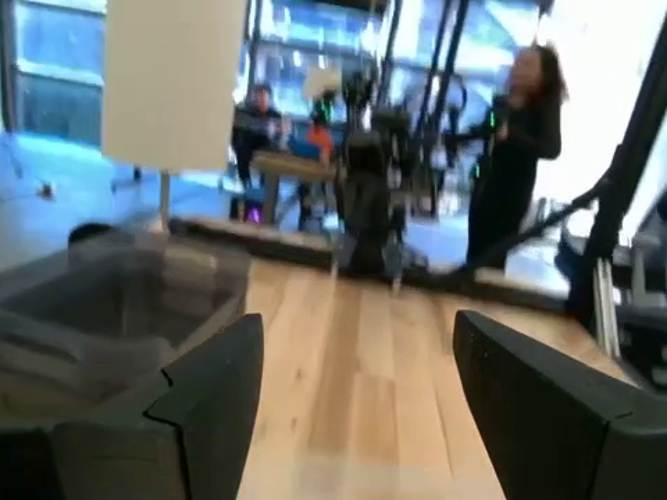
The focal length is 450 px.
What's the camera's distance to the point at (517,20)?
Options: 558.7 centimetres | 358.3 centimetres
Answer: 358.3 centimetres
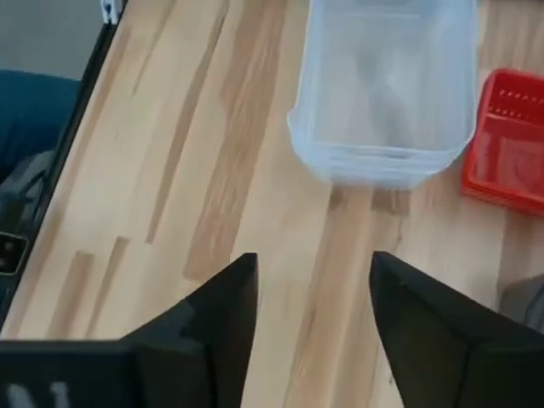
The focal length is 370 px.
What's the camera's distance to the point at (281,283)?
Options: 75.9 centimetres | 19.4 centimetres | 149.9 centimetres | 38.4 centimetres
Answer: 38.4 centimetres
